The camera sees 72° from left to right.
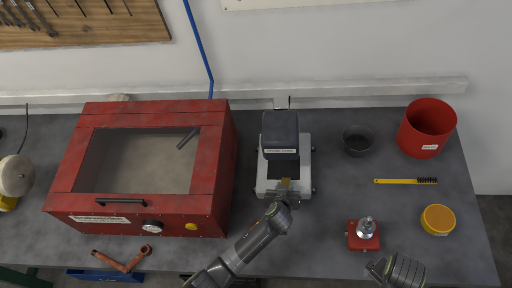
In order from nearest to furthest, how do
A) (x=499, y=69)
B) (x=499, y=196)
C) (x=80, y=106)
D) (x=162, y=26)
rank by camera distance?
(x=162, y=26) < (x=499, y=69) < (x=80, y=106) < (x=499, y=196)

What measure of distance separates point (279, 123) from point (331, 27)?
0.36 m

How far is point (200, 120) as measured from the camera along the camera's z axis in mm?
1234

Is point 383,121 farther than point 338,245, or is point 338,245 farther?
point 383,121

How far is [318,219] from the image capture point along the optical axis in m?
1.25

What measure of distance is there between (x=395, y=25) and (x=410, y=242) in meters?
0.71

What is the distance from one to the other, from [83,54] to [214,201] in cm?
78.1

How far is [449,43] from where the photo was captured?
1171mm

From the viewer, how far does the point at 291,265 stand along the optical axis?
117.8cm

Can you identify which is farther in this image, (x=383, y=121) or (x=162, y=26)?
(x=383, y=121)

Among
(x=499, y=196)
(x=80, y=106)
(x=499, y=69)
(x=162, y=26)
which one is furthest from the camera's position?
(x=499, y=196)

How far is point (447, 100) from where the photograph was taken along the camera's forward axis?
1.41 metres

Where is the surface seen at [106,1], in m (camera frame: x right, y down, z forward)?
(-0.466, -0.444, 1.090)

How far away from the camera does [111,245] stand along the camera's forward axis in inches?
50.97

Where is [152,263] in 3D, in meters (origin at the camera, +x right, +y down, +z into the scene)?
(-0.367, 0.423, 1.240)

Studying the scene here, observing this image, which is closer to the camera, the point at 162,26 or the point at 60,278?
the point at 162,26

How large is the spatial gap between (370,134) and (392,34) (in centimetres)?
37.8

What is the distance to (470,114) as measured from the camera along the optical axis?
1.48m

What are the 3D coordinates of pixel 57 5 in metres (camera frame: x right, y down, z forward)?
(-0.639, -0.446, 1.127)

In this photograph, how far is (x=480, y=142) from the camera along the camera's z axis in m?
1.65

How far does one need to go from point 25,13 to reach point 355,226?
4.285 feet

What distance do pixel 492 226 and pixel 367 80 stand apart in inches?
53.31

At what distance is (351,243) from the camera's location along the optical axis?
45.38 inches
